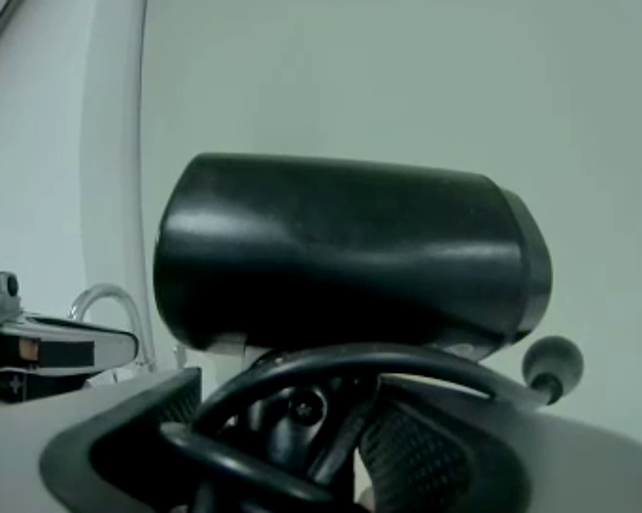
Query: Find the depth of pixel <505, 244>. Round it. Spell it out.
Result: nine centimetres
Query: Find the depth of pixel <246, 204>. Round it. Spell it out.
Result: nine centimetres
Query: Find the depth of pixel <167, 383>. Round it. Spell it out.
Result: nine centimetres
Query: Find the depth of pixel <119, 244>. Round it. Spell it out.
Result: sixty-six centimetres
Query: Find the depth of pixel <95, 134>. Round it. Spell it out.
Result: fifty-eight centimetres
Query: Find the depth of pixel <312, 227>. Round it. Spell it out.
Result: nine centimetres
